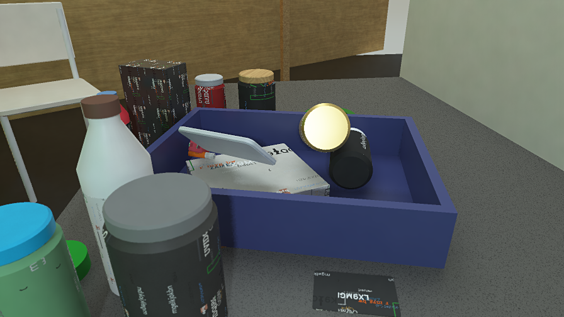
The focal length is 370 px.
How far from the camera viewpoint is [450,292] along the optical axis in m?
0.380

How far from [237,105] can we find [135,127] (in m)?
0.319

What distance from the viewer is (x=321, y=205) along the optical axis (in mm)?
400

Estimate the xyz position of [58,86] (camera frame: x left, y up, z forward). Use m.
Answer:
(1.143, 0.369, 1.869)

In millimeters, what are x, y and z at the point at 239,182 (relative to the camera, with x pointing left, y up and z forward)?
(62, -34, 532)

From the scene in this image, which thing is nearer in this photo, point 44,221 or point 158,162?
point 44,221

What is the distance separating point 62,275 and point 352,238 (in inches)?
11.11

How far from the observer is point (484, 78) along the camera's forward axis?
80.3cm

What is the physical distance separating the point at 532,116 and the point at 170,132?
2.132 feet

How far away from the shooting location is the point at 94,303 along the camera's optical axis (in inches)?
14.57

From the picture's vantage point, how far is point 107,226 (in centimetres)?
26.3

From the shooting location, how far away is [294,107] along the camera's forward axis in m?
0.935

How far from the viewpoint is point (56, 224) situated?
304 millimetres

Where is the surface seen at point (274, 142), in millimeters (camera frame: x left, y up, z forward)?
(15, 30, 693)

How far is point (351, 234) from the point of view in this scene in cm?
41.0

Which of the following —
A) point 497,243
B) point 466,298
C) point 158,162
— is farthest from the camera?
point 158,162

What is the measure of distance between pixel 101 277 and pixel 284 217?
0.213 meters

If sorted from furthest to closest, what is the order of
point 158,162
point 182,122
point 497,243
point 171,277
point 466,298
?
point 182,122, point 158,162, point 497,243, point 466,298, point 171,277

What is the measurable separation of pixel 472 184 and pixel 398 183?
117 mm

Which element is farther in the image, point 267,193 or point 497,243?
point 497,243

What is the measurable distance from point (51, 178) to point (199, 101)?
5.252 feet

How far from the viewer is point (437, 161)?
0.653 meters

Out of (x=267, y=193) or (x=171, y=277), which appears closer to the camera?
(x=171, y=277)
